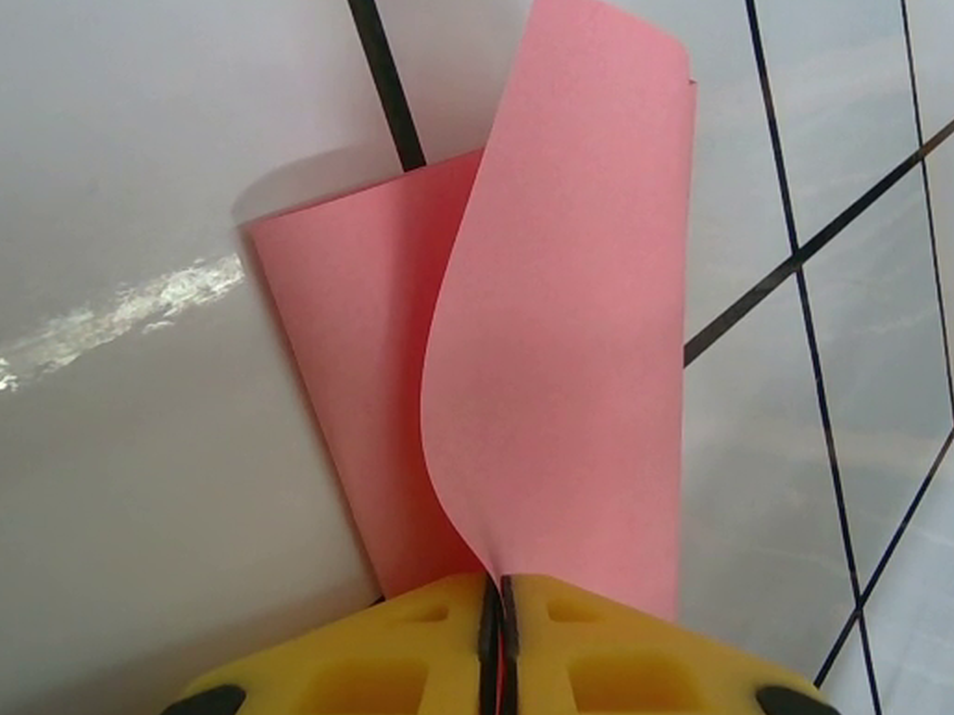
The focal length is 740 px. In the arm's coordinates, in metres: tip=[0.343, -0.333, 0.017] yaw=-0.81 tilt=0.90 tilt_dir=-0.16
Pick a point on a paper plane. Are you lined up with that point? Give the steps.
Paper plane: pixel (549, 317)
Going straight down, the gripper lands at: (462, 593)
Error right in the picture: about 0.011 m
Error up in the picture: about 0.038 m
Picture right, in the arm's axes = (cos(yaw), sin(yaw)) = (cos(-0.81), sin(-0.81)) = (0.689, -0.724)
Picture up, in the arm's axes = (-sin(yaw), cos(yaw)) = (0.724, 0.689)
Move = error right * picture right + error up * picture up = 0.011 * (0.689, -0.724) + 0.038 * (0.724, 0.689) = (0.035, 0.018) m
Goal = tip + move = (0.343, -0.333) + (0.035, 0.018) = (0.378, -0.315) m
Length of the move = sqrt(0.035^2 + 0.018^2) = 0.039 m
Lined up (within 0.02 m)? 0.039 >= 0.02, so no
